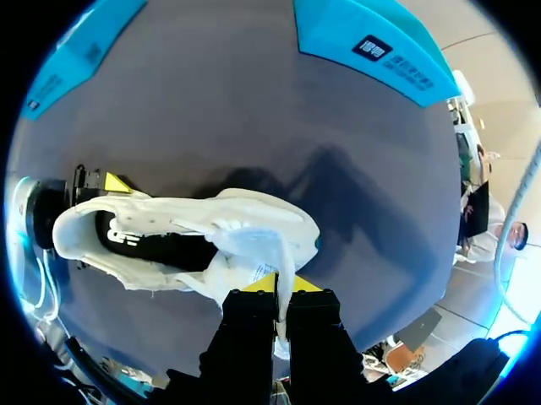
the surface at (160, 164) depth (from camera) (metres) = 0.18
the surface at (401, 274) z-depth (metres) = 0.31
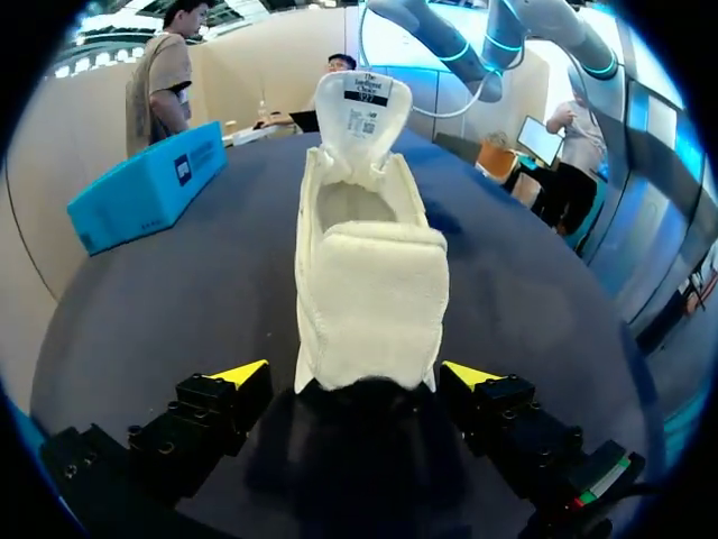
the surface at (533, 122) depth (from camera) (metres) = 1.55
the surface at (304, 98) z-depth (metres) = 1.70
